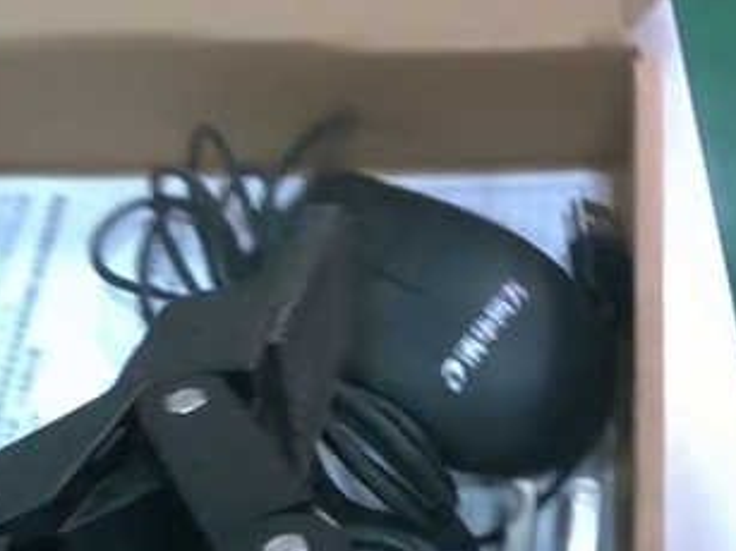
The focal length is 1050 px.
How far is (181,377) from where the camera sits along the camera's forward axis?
4.65 inches

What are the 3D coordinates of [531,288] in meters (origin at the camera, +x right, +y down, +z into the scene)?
(0.039, 0.003, 0.245)

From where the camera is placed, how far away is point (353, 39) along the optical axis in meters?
0.26

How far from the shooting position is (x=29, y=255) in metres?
0.33

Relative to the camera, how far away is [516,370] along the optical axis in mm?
238

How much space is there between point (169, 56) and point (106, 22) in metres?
0.02

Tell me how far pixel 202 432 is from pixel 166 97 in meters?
0.20

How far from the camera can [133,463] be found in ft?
0.37

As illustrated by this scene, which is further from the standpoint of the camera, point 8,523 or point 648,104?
point 648,104

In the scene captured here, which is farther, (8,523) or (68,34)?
(68,34)

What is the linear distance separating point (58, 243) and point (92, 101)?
4.8 centimetres

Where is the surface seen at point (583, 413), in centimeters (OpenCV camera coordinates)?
(5.1, 3.3, 24.5)

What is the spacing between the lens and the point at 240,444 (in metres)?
0.10

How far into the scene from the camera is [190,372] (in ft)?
0.39

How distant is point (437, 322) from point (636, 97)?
7.4 cm

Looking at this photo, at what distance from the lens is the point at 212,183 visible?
31.7cm

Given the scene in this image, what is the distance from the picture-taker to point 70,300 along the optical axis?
1.047ft

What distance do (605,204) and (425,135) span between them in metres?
0.05

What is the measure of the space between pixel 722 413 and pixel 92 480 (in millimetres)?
204

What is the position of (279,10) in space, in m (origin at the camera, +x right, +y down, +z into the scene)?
(-0.022, -0.068, 0.272)
